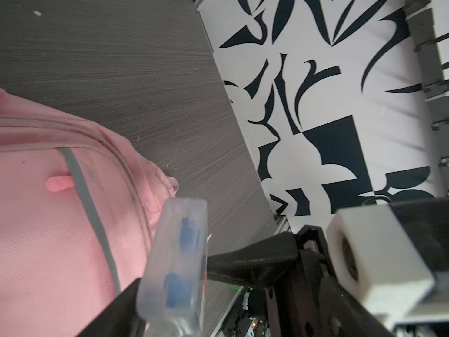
The bag at <50, 196> should sit in the middle of the final image. Adding canvas is not allowed, only trimming: which side, left or right?
[A] right
[B] left
A
If the camera rolled a half turn around its lens axis, which side of the image would the smooth grey strip at <82, 190> be on, left or right?
[A] right
[B] left
A
